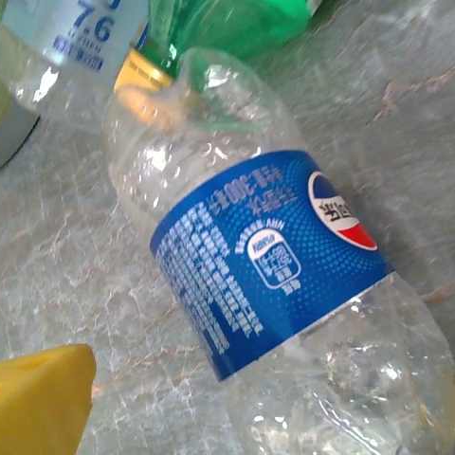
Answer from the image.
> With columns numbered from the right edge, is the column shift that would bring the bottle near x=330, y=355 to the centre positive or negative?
Positive
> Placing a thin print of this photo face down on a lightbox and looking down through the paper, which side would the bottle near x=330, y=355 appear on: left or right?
Left
